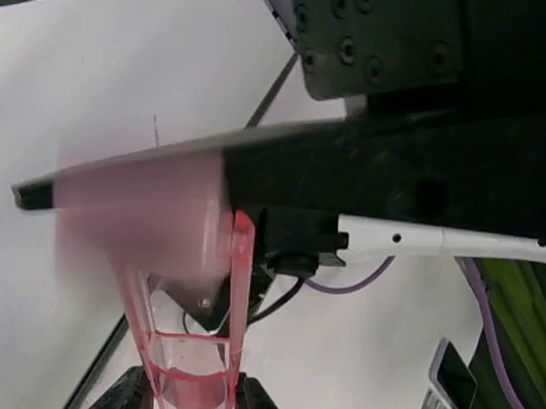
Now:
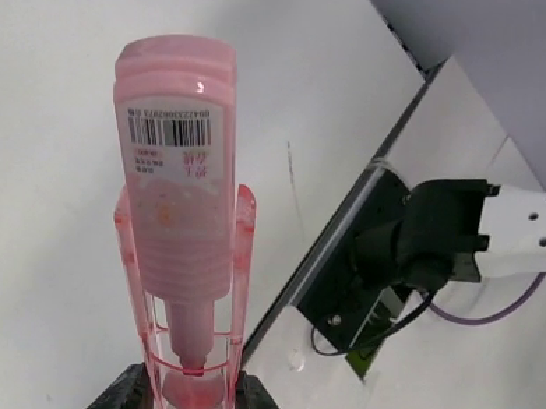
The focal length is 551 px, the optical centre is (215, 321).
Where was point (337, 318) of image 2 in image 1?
[206, 301]
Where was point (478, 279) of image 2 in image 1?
[342, 265]
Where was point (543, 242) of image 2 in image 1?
[396, 238]
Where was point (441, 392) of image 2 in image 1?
[307, 362]
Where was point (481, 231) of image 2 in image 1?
[340, 229]
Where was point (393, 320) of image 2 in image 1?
[261, 297]
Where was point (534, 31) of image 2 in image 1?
hidden
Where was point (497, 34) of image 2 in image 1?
hidden
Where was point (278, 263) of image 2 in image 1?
hidden
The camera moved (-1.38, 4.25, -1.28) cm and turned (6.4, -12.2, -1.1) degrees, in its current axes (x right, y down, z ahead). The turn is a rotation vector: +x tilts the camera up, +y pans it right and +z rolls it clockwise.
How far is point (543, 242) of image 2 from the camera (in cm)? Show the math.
In image 1: (396, 238)
Lens distortion: small
Corrected for the turn = (396, 238) rotated by (-6.4, 12.2, 1.1) degrees = (536, 300)
Parallax in y = 300 - 242 = 58 px
Pixels from centre = 300 - 321 = -21 px
Depth = (focal length × move down - pixels from centre × move ahead) / parallax = (551 × 4.25 - (-21) × (-1.28)) / 58 = (2341.75 - 26.88) / 58 = 2314.87 / 58 = 39.9 cm
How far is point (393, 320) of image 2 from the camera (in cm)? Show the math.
In image 1: (261, 297)
Lens distortion: small
Corrected for the turn = (261, 297) rotated by (-6.4, 12.2, 1.1) degrees = (383, 361)
Parallax in y = 361 - 320 = 41 px
Pixels from centre = 361 - 321 = 40 px
Depth = (focal length × move down - pixels from centre × move ahead) / parallax = (551 × 4.25 - 40 × (-1.28)) / 41 = (2341.75 - (-51.2)) / 41 = 2392.95 / 41 = 58.4 cm
